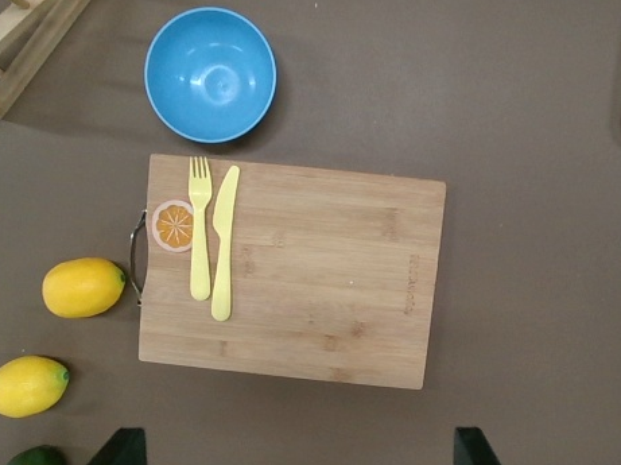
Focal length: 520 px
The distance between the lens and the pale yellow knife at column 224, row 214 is 0.575 m.
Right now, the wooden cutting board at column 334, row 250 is 0.417 m from the gripper tips.
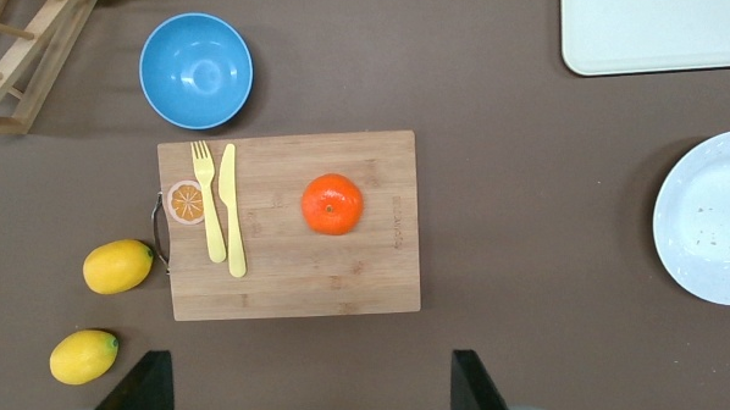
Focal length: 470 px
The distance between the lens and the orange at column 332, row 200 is 0.553 m.
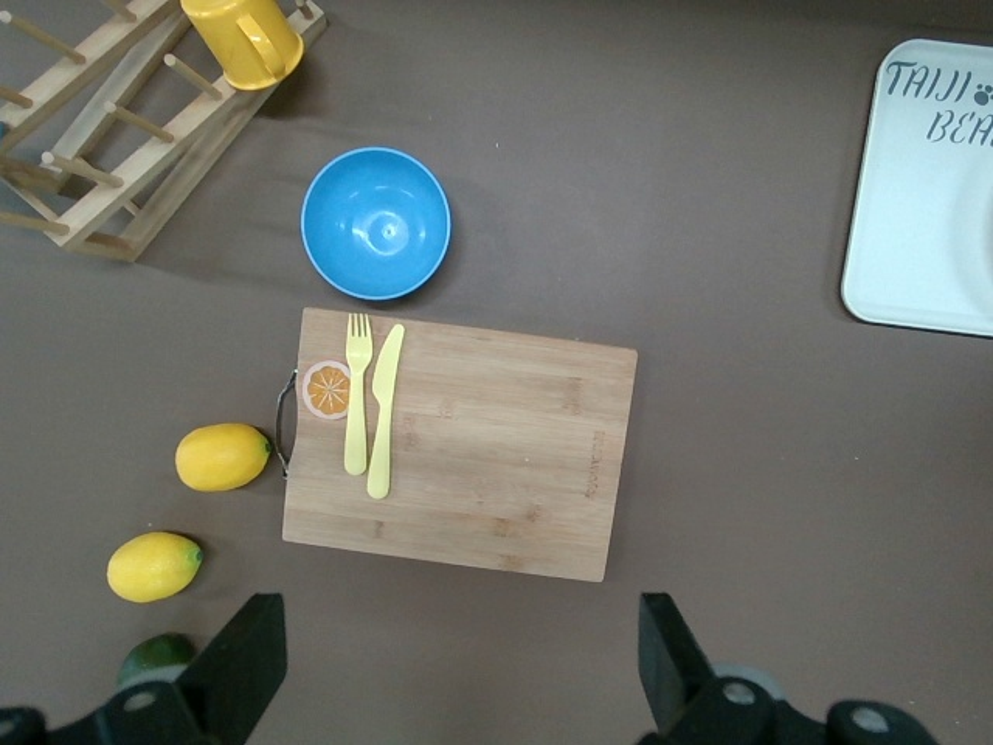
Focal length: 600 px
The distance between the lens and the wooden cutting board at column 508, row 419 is 0.588 m.
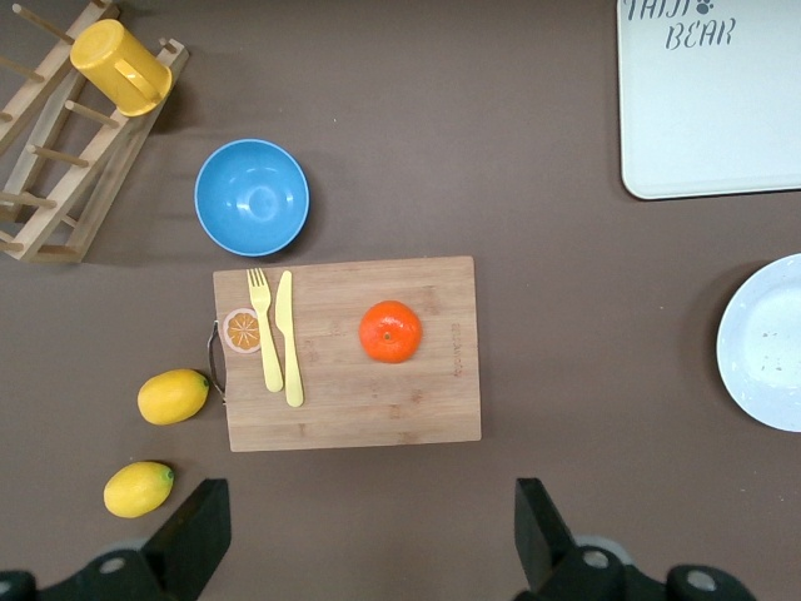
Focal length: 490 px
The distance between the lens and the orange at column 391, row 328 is 0.559 m.
